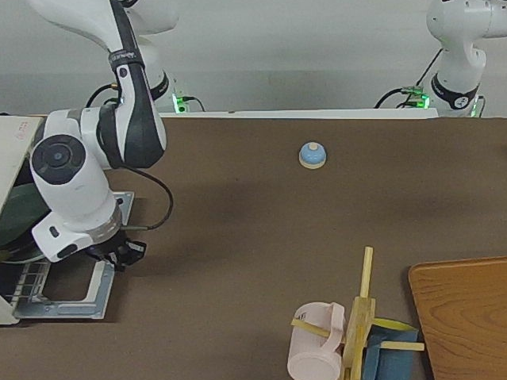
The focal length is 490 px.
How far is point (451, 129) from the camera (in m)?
1.223
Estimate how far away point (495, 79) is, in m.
1.955
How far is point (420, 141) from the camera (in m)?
1.207
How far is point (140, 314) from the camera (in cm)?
92.9
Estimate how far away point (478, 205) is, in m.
1.087
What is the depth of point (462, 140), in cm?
120.4
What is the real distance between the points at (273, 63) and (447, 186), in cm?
99.5
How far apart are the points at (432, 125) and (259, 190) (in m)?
0.478
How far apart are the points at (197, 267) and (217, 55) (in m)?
1.092
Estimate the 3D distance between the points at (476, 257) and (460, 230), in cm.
7.4
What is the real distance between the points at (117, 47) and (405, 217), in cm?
66.6
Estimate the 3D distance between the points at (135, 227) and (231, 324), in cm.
30.9
